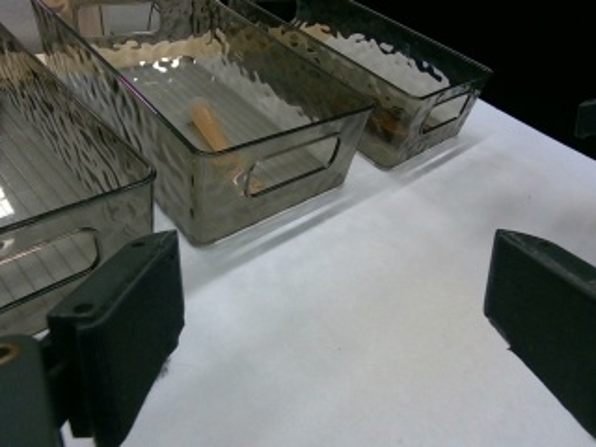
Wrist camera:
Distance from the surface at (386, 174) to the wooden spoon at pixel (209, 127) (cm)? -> It's about 16.5 centimetres.
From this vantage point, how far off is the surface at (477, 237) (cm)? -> I'd estimate 33.7 centimetres.
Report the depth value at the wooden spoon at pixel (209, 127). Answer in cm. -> Estimated at 34.6 centimetres.
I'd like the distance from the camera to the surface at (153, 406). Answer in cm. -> Depth: 19.3 centimetres.
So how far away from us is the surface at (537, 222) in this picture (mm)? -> 371 millimetres, roughly.
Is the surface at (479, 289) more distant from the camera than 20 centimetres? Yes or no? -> Yes.
